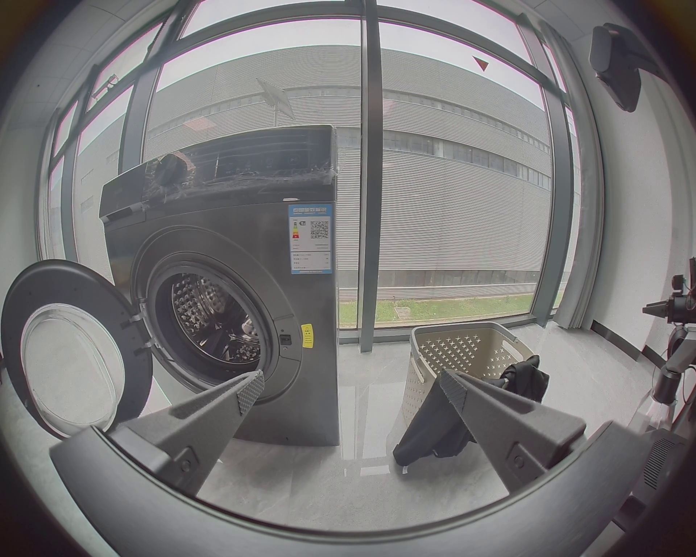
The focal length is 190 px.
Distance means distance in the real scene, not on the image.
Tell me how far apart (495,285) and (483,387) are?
1.423 m

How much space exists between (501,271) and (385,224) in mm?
910

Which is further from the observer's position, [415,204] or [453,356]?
[415,204]

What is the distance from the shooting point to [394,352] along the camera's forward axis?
100.0 centimetres

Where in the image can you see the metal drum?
(211, 320)

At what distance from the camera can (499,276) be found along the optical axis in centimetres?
109.2

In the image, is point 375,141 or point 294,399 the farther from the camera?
point 375,141

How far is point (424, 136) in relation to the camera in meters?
0.799

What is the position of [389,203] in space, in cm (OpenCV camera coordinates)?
(21.3, -38.4, 91.5)

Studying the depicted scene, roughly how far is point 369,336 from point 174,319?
2.776 feet

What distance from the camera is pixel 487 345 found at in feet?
2.002

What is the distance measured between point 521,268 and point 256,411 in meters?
1.724

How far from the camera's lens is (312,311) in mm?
329

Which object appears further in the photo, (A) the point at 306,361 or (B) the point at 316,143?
(A) the point at 306,361

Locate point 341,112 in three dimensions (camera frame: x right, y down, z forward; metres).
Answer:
(-0.028, -0.810, 0.737)

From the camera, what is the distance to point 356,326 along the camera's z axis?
109.0 cm

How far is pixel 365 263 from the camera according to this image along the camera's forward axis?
33.25 inches

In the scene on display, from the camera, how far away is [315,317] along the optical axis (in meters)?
0.333
